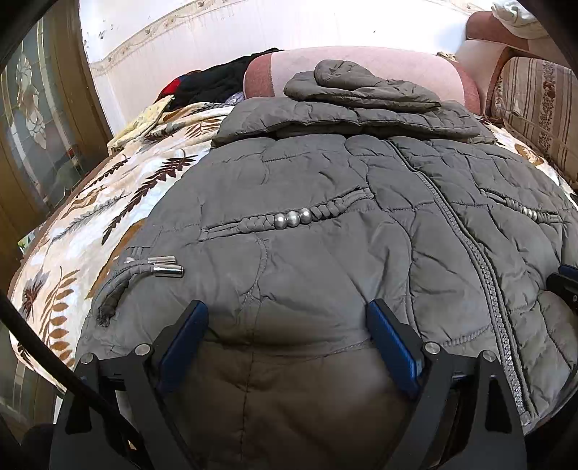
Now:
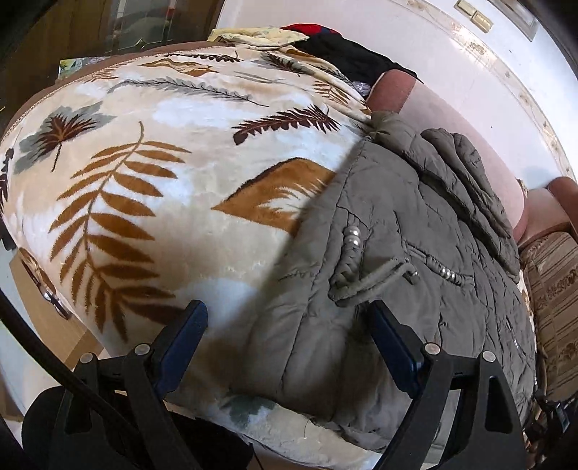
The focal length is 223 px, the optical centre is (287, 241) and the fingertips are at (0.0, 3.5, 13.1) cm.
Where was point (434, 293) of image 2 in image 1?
[236, 262]
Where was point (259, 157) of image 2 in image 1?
[112, 243]
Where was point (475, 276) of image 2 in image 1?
[368, 184]
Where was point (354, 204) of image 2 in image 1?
[145, 234]
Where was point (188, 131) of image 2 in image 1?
[81, 254]
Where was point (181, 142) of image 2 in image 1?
[76, 265]
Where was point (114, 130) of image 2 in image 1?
[50, 280]
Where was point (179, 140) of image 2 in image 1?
[76, 265]
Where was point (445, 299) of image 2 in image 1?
[276, 258]
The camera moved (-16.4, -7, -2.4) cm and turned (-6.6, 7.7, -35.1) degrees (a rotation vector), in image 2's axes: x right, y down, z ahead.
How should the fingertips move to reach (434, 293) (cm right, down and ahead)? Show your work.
Match in image 1: (236, 262)
Lens distortion: too large to triangulate
Depth ≈ 14.9 cm
Right of the camera ≈ 11.9 cm
Down from the camera ≈ 4.2 cm
From the fingertips = (right, down, depth) − fingertips = (11.9, 4.2, 14.9) − (0.0, 3.5, 13.1) = (11.9, 0.7, 1.8) cm
Would the fingertips close on that exact spot? no
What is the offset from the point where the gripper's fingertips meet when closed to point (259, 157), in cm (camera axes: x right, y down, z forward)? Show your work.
Match in image 1: (112, 243)
Lens distortion: too large to triangulate
Depth ≈ 19.2 cm
Right of the camera ≈ -2.6 cm
Down from the camera ≈ -7.7 cm
From the fingertips = (right, down, depth) − fingertips = (-2.6, -7.7, 19.2) − (0.0, 3.5, 13.1) = (-2.6, -11.2, 6.1) cm
Would the fingertips close on that exact spot? no
